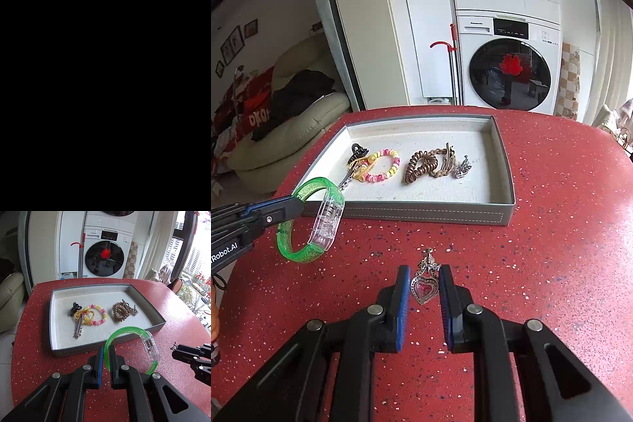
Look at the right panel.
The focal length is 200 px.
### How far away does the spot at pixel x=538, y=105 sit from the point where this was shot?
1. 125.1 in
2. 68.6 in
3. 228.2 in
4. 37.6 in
4

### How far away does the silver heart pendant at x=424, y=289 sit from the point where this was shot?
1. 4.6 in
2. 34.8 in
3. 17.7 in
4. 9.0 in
1

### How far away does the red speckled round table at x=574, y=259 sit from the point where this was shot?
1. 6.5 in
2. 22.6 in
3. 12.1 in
1

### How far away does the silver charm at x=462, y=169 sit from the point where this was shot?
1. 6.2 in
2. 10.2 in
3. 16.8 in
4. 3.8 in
2

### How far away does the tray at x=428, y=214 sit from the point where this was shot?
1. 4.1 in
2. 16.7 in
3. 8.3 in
3

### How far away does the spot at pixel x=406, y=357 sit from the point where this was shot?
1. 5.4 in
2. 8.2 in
1

